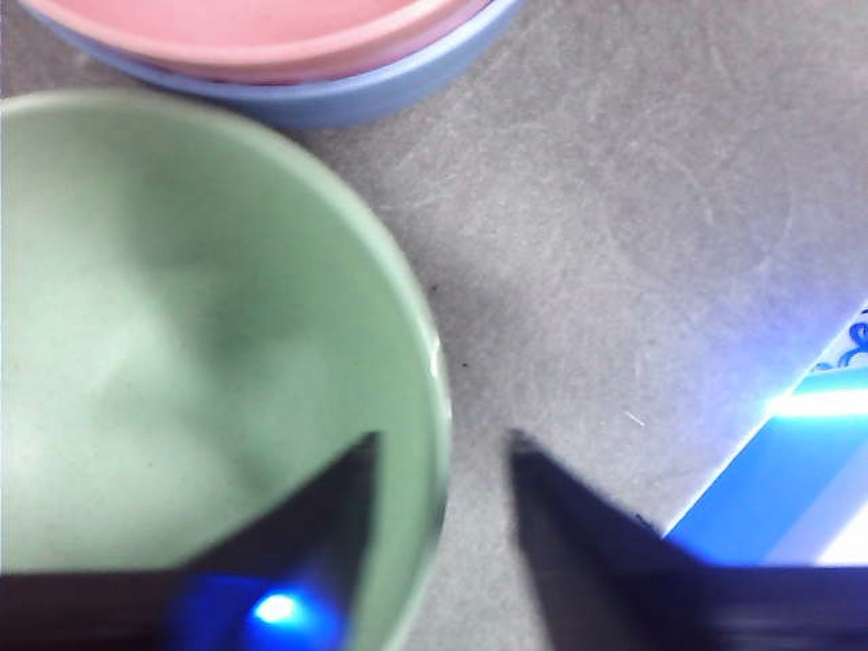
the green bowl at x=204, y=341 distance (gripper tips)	10.3 cm
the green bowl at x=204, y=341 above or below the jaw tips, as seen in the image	above
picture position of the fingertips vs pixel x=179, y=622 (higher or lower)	higher
